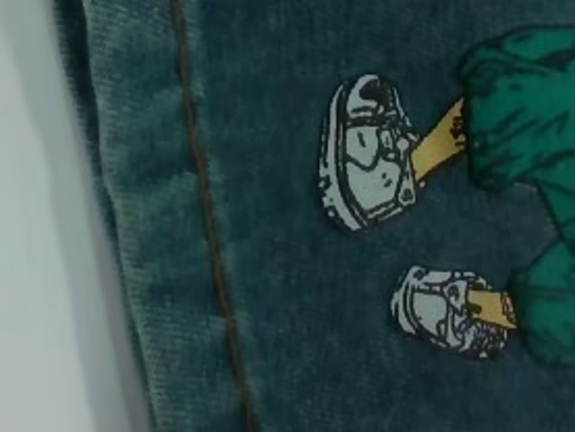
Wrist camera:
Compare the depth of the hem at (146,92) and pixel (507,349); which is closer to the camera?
the hem at (146,92)
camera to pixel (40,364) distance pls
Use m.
0.171 m
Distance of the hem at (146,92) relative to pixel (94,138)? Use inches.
0.4 in
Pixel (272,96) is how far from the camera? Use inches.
7.4 in
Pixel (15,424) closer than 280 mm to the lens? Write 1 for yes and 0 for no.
1
